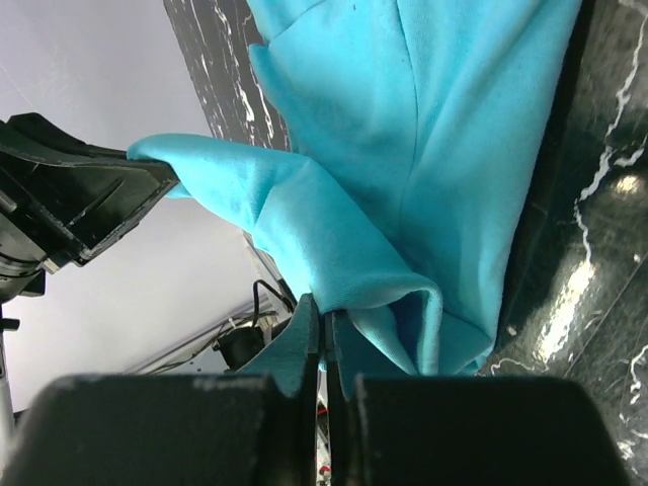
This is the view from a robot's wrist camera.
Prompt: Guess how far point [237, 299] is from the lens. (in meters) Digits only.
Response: 0.975

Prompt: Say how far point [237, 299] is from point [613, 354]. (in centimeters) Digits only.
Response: 89.9

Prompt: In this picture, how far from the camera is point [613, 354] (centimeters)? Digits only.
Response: 14.1

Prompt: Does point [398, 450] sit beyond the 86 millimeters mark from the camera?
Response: no

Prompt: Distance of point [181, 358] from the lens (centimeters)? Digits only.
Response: 90.2

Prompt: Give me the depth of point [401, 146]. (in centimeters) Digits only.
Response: 18.3

